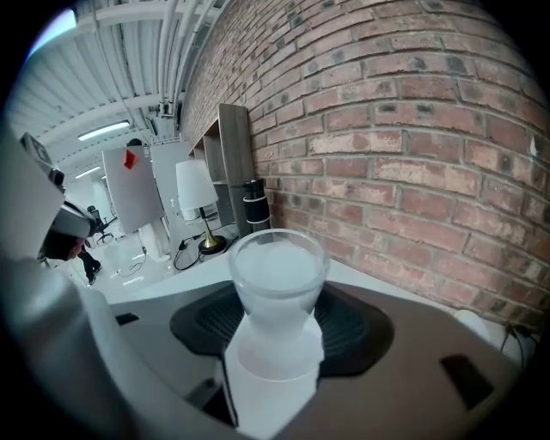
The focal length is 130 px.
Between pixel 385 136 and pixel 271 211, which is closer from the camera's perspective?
pixel 385 136

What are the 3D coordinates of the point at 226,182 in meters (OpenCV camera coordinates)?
(-0.217, -0.152, 0.520)

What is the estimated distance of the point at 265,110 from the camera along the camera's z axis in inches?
16.03

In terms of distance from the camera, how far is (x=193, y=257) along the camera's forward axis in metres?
0.494

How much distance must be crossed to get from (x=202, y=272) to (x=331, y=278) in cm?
41.1

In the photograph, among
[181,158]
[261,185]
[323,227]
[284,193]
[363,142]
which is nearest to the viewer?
[363,142]

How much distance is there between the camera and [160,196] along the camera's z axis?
1189mm

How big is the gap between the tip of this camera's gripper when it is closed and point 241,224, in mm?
513

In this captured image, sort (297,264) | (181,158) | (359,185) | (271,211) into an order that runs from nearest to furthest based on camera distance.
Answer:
(297,264) < (359,185) < (271,211) < (181,158)

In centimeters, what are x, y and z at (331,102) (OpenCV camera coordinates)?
(13.2, -28.5, 24.4)

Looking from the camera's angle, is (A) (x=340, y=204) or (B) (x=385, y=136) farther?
(A) (x=340, y=204)

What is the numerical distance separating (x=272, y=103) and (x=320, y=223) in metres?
0.446

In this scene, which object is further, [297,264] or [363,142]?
[363,142]

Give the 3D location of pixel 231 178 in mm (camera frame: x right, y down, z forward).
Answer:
(-191, -167, 512)

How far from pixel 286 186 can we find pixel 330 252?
272 mm

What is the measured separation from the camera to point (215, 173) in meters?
0.684

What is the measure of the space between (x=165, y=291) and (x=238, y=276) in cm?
45.9

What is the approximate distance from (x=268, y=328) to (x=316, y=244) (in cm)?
7.0

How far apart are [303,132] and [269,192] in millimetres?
276

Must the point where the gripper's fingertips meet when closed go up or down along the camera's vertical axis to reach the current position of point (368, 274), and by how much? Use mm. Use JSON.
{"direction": "down", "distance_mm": 111}

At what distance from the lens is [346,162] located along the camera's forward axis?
0.919 ft

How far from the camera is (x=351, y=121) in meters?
0.232

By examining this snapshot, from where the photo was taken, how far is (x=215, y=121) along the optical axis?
444mm

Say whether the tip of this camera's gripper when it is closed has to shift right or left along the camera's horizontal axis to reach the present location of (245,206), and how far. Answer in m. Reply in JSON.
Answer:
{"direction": "left", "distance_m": 0.112}

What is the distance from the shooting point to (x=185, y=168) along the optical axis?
1.283ft

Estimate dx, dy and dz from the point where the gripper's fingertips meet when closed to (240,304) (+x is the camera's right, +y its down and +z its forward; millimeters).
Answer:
(-21, 11, -22)

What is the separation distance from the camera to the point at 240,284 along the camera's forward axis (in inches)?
2.41
